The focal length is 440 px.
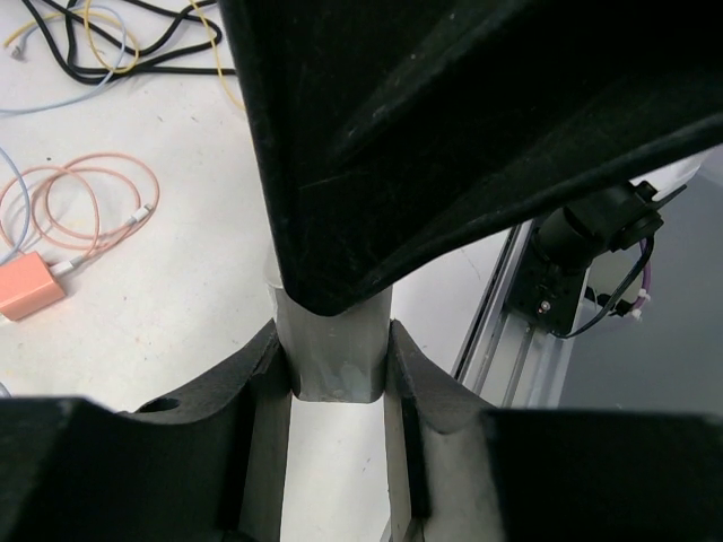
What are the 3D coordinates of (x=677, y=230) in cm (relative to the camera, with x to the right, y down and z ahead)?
(39.6, -5.4, 54.5)

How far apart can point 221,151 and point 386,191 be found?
458mm

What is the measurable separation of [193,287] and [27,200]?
15.9 centimetres

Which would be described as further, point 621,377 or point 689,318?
point 689,318

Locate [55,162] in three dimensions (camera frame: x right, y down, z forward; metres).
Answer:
(-0.305, -0.112, 0.439)

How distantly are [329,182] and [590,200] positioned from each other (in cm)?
38.4

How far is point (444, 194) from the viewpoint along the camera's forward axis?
2.65 inches

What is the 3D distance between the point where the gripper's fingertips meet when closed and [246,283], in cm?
28.0

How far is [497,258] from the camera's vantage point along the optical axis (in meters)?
0.480

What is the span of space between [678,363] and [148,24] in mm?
736

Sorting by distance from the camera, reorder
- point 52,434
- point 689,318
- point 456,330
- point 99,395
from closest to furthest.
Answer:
point 52,434 < point 99,395 < point 456,330 < point 689,318

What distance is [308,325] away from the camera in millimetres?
103

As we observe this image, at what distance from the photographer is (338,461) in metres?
0.048

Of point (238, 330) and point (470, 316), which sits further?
point (470, 316)

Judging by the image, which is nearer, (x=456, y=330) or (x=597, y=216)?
(x=597, y=216)

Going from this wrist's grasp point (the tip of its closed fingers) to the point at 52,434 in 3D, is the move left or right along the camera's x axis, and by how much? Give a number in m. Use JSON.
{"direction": "left", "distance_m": 0.017}

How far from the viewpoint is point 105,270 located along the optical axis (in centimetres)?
39.3

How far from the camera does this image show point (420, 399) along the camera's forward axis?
0.265 feet

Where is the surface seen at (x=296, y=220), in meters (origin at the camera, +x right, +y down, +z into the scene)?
(-0.010, -0.009, 0.073)

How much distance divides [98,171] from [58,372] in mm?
207

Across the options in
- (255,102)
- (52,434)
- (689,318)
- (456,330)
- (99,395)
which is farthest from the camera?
(689,318)

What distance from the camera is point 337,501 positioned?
0.062m

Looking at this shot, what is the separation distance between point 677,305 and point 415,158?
54.8 centimetres

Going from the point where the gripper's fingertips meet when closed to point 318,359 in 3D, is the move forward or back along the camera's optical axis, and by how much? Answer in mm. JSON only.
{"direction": "back", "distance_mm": 47}

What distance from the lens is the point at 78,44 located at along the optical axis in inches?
20.59

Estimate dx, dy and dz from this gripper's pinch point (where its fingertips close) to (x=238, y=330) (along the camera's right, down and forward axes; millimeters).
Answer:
(-100, 32, 239)

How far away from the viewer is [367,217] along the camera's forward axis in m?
0.072
